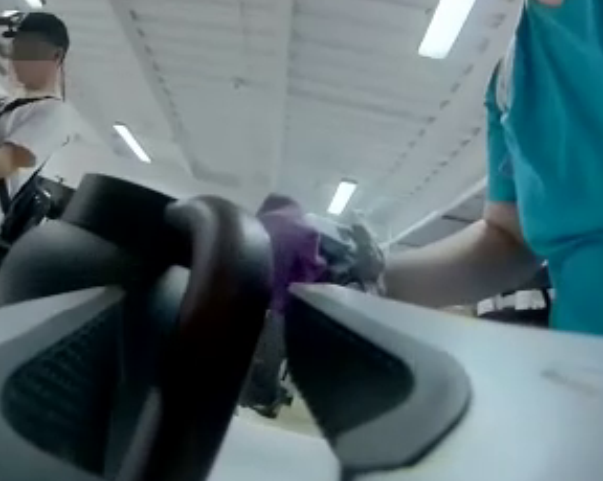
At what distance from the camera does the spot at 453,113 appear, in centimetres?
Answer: The spot at 453,113 sits 279.5 centimetres from the camera.
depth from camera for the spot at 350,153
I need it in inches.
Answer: The estimated depth of the spot at 350,153 from the camera is 152.9 inches.
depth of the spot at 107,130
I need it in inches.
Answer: Measured from the camera, the spot at 107,130 is 172.7 inches away.
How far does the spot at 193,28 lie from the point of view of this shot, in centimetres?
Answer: The spot at 193,28 lies at roughly 216.7 centimetres from the camera.
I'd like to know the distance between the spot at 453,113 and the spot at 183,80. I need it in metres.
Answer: A string stretched from the spot at 453,113 to the spot at 183,80 would measure 2.781 metres.
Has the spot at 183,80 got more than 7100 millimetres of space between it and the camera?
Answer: no
